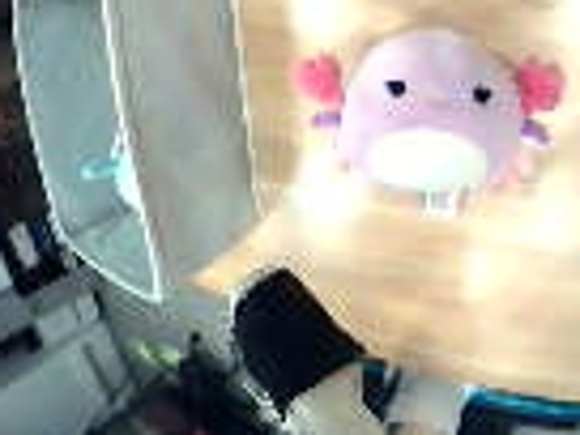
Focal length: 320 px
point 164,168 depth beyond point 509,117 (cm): 7.9
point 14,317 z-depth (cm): 203.6
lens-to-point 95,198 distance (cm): 41.2
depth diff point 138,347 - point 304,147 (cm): 275.1
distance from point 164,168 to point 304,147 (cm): 14.6
